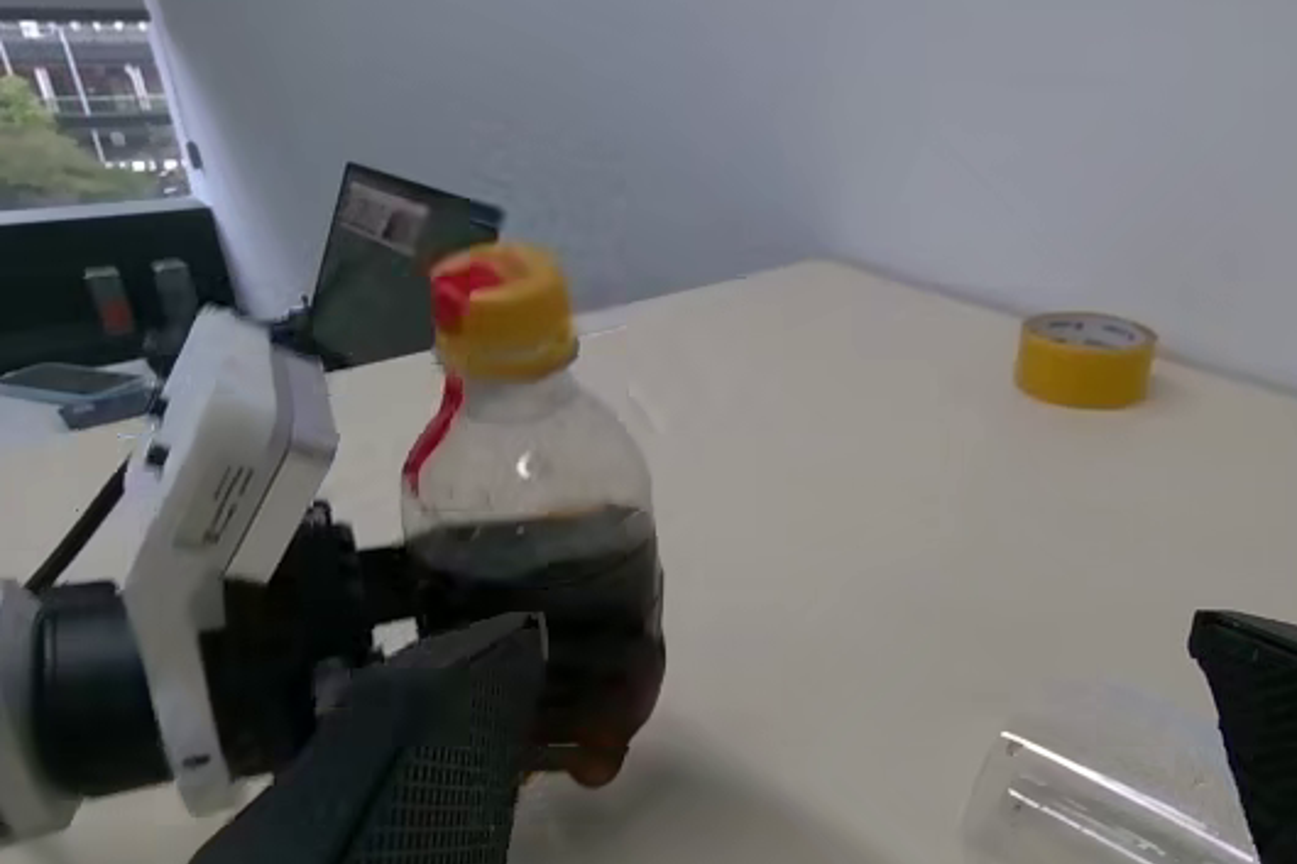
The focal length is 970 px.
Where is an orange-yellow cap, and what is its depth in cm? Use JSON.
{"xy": [497, 294], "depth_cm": 20.5}
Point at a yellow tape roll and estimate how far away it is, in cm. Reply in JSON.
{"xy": [1080, 361], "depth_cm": 59.6}
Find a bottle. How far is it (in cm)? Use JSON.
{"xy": [524, 478], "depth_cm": 22.5}
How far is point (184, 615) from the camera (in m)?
0.20
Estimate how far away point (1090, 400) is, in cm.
60.4
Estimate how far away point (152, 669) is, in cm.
19.7
